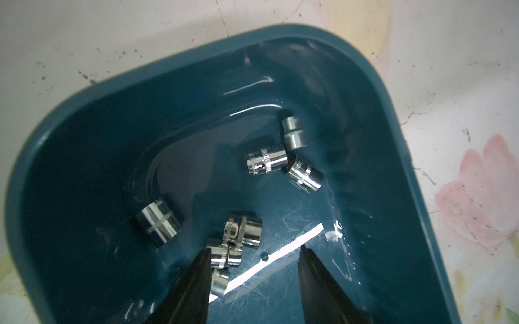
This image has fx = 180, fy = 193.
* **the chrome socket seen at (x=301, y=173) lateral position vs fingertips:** 3 cm right.
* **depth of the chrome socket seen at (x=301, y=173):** 13 cm.
